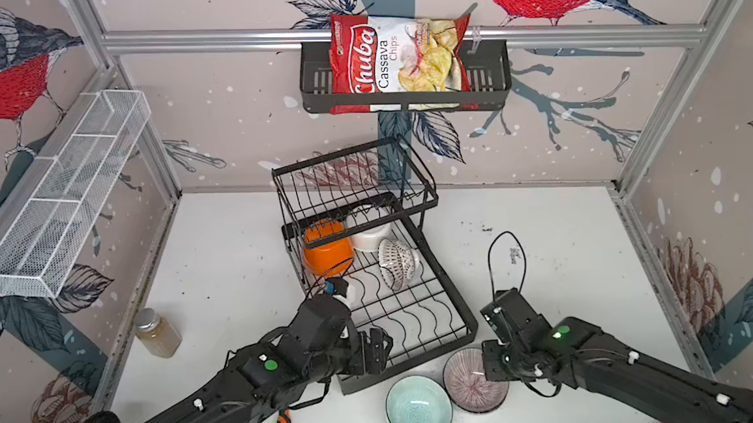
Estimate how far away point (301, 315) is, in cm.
60.8
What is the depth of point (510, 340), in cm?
68.6
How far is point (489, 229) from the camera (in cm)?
113.8
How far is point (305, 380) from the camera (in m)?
0.59
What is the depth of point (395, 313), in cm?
97.2
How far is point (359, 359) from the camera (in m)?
0.71
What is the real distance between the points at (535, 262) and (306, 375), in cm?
67.0
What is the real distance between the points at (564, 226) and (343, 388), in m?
0.66
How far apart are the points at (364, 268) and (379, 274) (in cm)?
3.6
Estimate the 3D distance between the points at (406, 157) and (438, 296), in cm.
30.2
